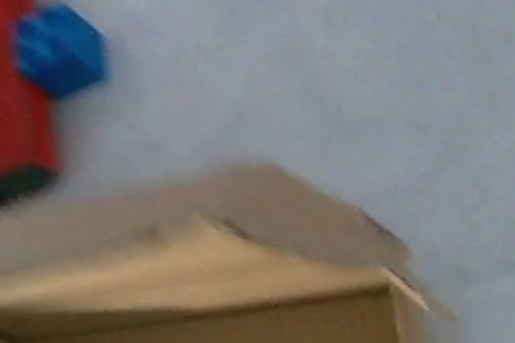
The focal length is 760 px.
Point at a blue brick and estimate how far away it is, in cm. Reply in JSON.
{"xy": [60, 51], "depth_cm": 38.4}
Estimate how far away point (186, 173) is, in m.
0.370
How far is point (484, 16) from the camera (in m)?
0.333
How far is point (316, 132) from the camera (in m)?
0.348
